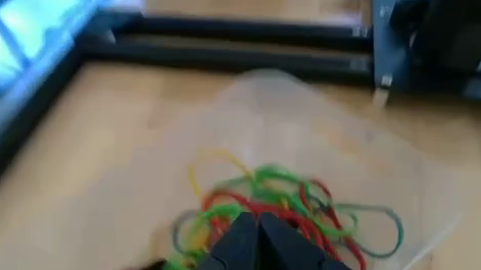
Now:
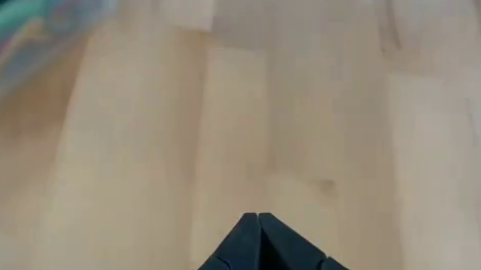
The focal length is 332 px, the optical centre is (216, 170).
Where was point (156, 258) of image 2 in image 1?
out of view
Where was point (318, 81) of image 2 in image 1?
out of view
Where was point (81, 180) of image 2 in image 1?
out of view
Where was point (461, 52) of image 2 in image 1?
out of view
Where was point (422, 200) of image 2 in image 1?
out of view
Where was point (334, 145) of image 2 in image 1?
out of view
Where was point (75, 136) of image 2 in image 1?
out of view
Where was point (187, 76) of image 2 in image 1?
out of view
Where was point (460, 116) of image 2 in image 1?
out of view
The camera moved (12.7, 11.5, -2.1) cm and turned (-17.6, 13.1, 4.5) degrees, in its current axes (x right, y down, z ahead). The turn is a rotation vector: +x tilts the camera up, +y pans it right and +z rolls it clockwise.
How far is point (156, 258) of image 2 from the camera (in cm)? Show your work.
Same point in image 1: out of view, so can't triangulate
Depth by eye ~ 20.0 cm
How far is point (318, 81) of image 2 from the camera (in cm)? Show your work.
Same point in image 1: out of view, so can't triangulate
Depth by eye ~ 25.0 cm
